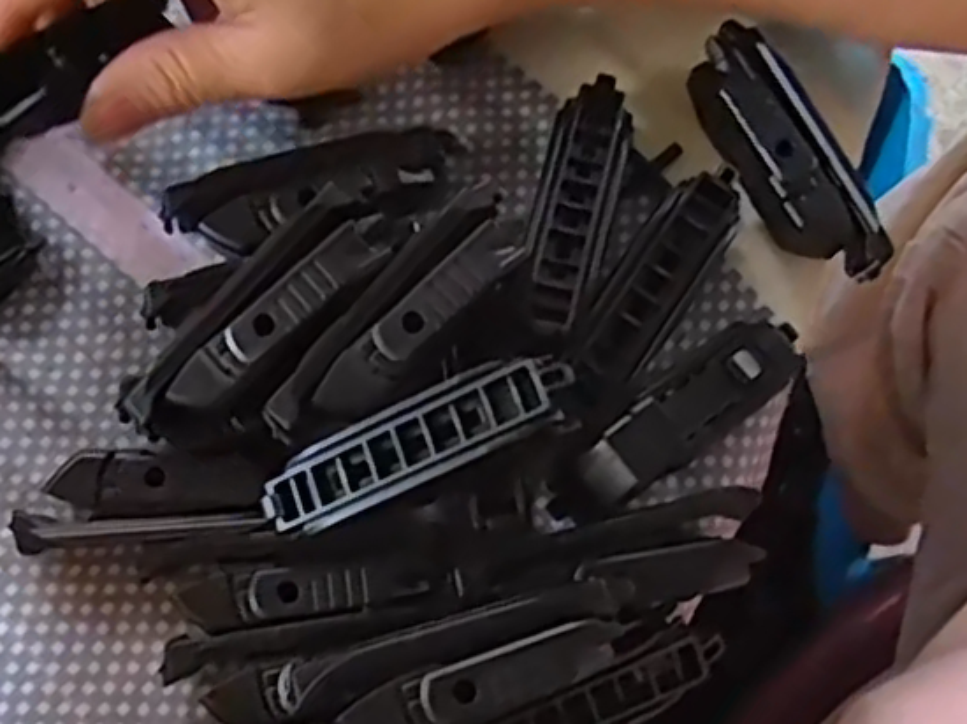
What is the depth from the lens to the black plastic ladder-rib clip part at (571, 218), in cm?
27.1
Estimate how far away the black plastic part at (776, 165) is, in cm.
28.1
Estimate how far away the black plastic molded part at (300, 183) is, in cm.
27.9
